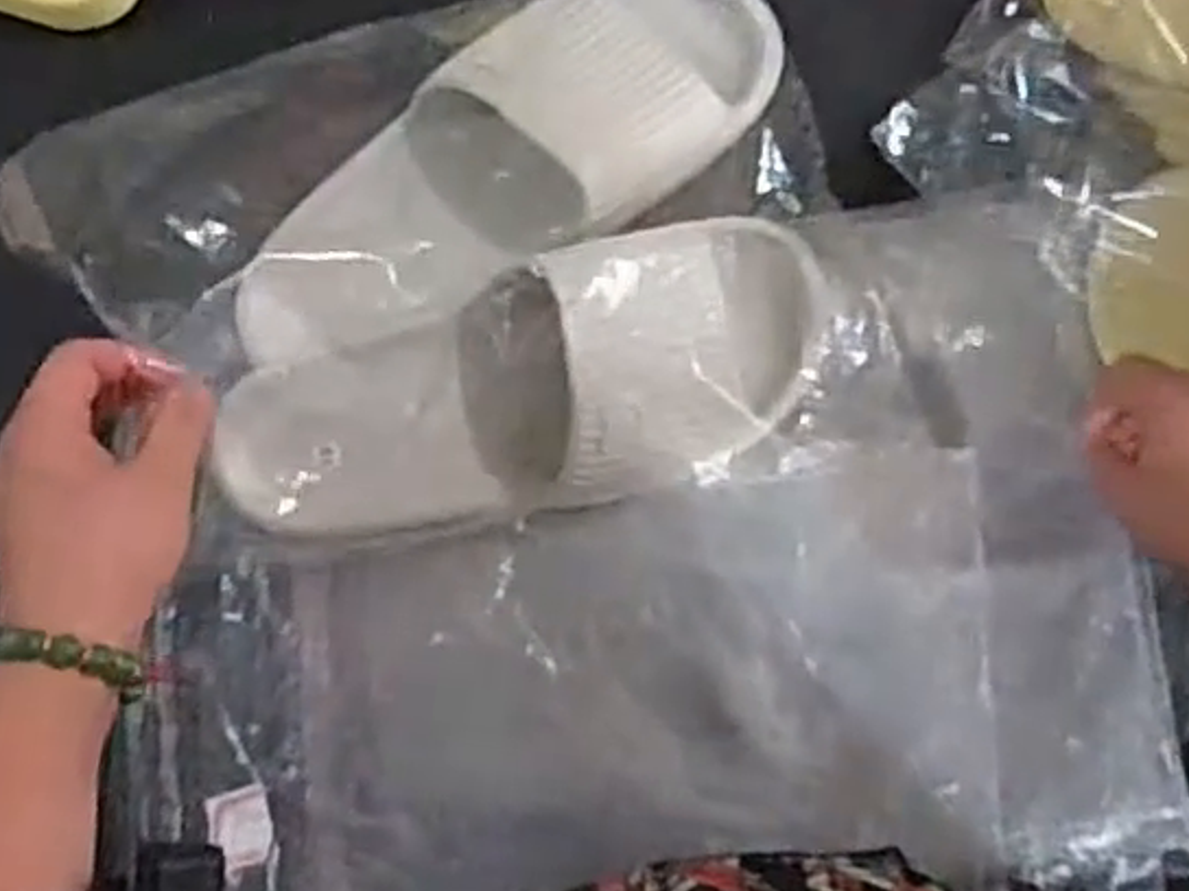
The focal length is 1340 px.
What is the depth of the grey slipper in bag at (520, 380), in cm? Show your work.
Edges: (208, 473), (833, 306)
Actual span ≈ 28.2 cm
Span in pixels = sqrt((833 - 208)^2 + (473 - 306)^2) = 647 px
Depth = focal length * actual span / span in pixels = 1340 * 28.2 / 647 = 58.4 cm
